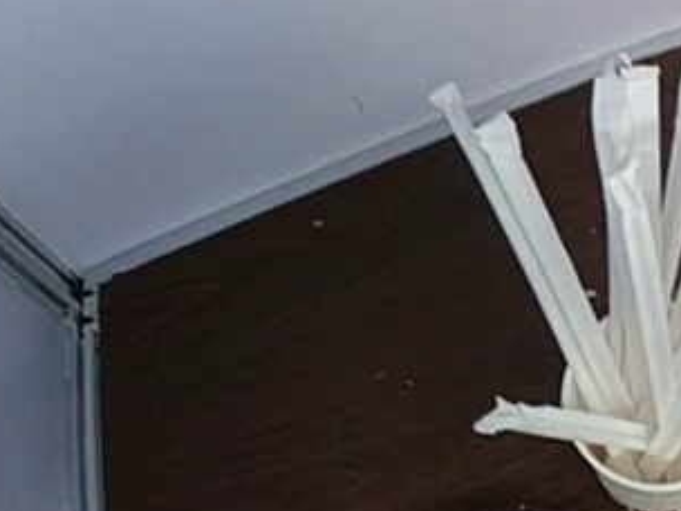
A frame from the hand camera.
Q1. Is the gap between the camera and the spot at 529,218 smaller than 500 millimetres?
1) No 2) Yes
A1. 2

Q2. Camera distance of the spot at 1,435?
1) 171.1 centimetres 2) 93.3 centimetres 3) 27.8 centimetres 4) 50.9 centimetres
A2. 4

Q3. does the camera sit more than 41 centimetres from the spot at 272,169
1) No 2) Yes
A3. 2

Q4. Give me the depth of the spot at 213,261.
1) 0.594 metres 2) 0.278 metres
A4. 1

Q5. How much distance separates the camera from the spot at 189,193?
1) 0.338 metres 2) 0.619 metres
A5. 2

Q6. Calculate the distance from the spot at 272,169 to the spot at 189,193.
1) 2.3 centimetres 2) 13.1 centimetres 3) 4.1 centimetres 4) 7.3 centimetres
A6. 4

